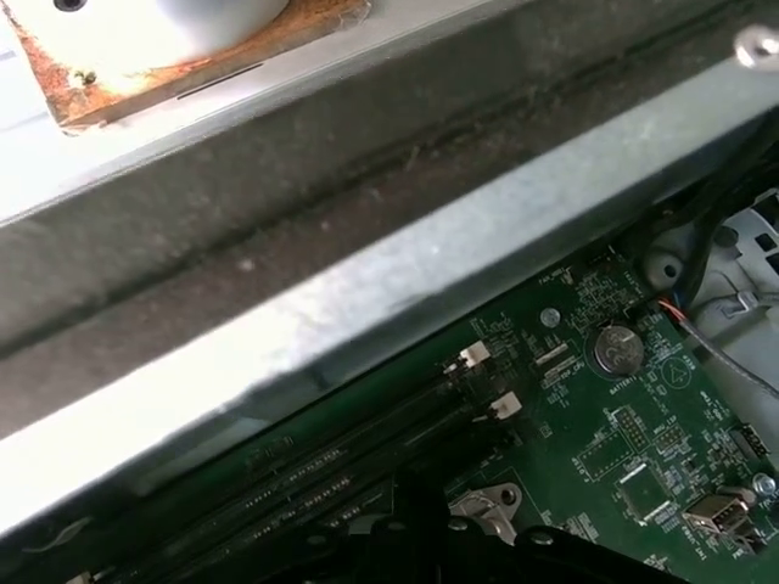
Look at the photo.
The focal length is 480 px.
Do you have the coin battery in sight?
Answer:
Yes
